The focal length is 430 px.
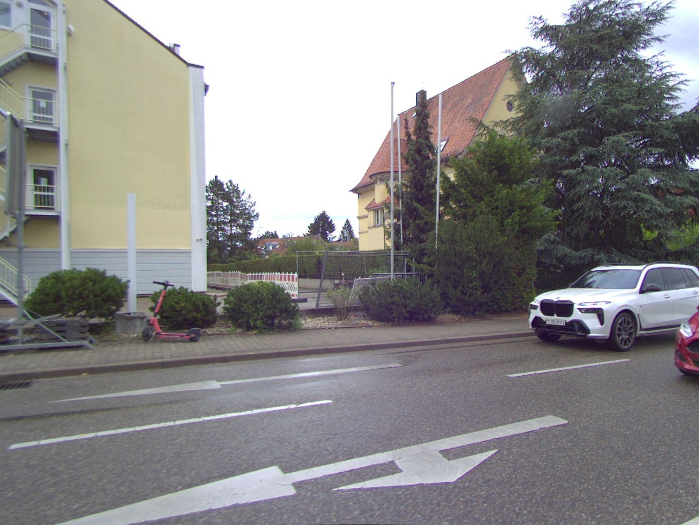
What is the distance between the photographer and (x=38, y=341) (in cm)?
795

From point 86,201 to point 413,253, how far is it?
48.0ft

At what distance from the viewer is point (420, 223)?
53.9ft

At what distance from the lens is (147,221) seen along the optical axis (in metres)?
20.5

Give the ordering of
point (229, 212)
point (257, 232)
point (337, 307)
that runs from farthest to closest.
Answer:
1. point (257, 232)
2. point (229, 212)
3. point (337, 307)

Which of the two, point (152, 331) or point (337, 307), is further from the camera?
point (337, 307)

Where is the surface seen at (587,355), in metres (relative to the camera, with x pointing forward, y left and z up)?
(7.99, -4.49, -1.68)

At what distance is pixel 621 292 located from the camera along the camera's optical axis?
352 inches

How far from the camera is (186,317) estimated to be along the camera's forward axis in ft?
31.8

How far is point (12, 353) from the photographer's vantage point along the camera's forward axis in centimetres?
774

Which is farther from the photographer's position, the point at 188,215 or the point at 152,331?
the point at 188,215

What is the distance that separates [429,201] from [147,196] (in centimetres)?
1319

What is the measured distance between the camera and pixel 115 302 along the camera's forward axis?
352 inches

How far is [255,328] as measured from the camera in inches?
404

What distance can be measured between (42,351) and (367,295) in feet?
23.8

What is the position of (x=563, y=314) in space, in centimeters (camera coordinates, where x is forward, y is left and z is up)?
(954, -483, -113)

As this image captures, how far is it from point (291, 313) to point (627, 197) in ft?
49.8

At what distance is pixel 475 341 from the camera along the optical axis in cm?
987

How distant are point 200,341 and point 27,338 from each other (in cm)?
305

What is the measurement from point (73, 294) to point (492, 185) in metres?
11.9

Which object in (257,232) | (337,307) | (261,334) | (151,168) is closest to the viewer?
(261,334)

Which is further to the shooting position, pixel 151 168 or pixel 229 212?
pixel 229 212

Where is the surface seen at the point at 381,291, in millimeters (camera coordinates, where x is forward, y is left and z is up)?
(11542, -864, -748)
